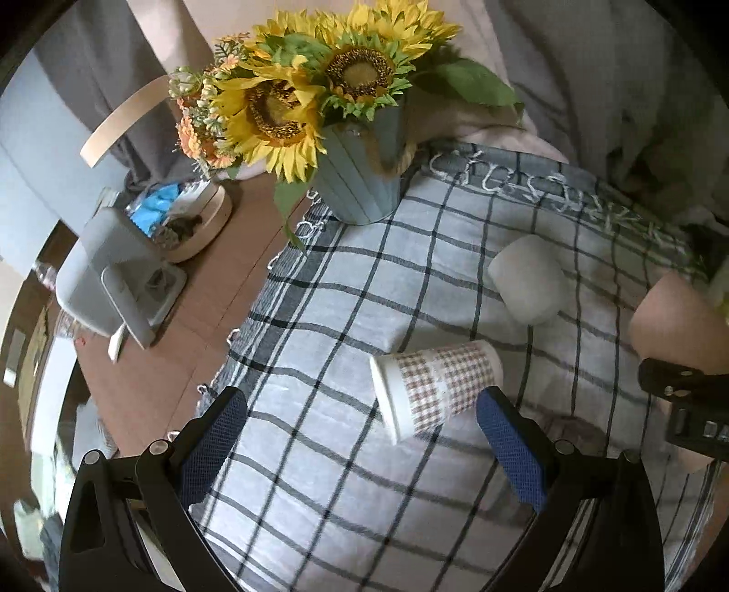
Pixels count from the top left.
<question>What is the distance between point 243,405 and point 300,508, measured point to point? Report lengths in meters. Round it.</question>
<answer>0.18 metres</answer>
<question>Does point 488,262 appear deeper in the image than point 300,508? (Y/N)</question>
<answer>Y</answer>
<question>Report the depth value at point 367,416. Report lengths in meters. Round it.</question>
<answer>0.24 metres</answer>
<question>Distance from point 196,431 to point 175,126? Report lengths in meters. Round it.</question>
<answer>0.73 metres</answer>
<question>If I'm looking through this camera, how far away is point 175,126? Report lengths in meters. Round it.</question>
<answer>0.46 metres</answer>
<question>I need to know which is nearer the camera, point 146,444 or point 196,431.</question>
<answer>Point 196,431</answer>
